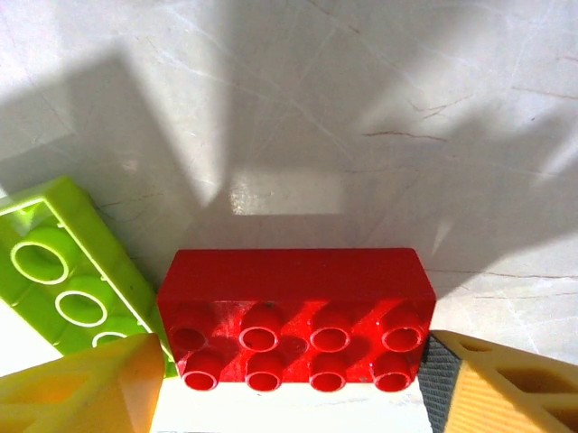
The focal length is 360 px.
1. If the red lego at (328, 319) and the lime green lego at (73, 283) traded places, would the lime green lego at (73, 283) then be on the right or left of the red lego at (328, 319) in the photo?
right
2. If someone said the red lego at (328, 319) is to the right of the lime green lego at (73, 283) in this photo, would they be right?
yes
